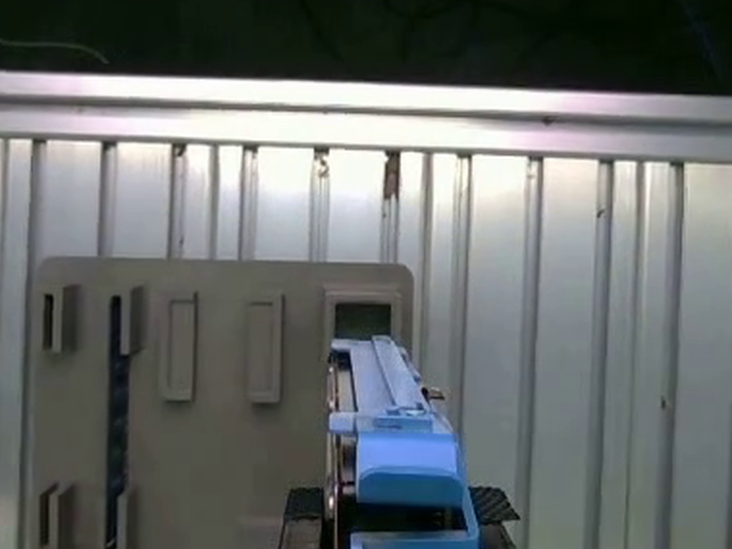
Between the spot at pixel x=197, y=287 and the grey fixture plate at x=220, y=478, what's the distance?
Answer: Around 10.5 centimetres.
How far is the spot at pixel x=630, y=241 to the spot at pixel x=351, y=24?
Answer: Around 91.6 centimetres.
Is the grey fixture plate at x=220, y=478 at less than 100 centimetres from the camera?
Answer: Yes.
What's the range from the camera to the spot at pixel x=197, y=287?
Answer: Around 41.7 centimetres.
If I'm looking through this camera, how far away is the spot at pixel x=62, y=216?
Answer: Around 42.3 centimetres.
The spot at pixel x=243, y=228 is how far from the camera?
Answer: Around 42.9 centimetres.
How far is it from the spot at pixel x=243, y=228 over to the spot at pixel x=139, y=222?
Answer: Around 5.8 centimetres.
